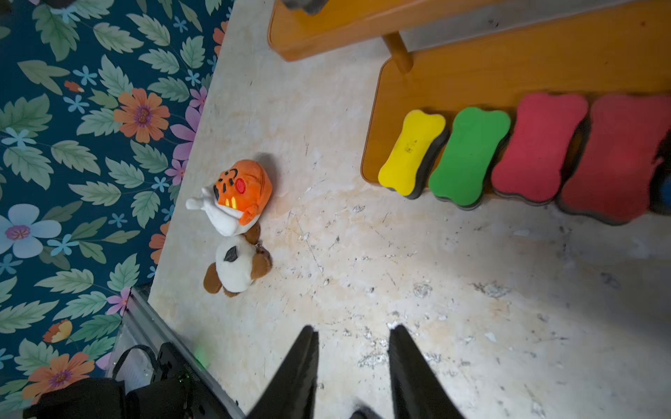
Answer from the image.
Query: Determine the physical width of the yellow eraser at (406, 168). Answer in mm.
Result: About 36 mm
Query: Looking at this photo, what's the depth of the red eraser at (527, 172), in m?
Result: About 0.157 m
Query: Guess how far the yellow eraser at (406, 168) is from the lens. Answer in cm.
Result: About 20.1 cm
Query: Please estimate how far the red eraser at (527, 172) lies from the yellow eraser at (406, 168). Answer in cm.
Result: About 8.3 cm
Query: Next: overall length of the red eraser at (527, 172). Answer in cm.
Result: About 6.8 cm
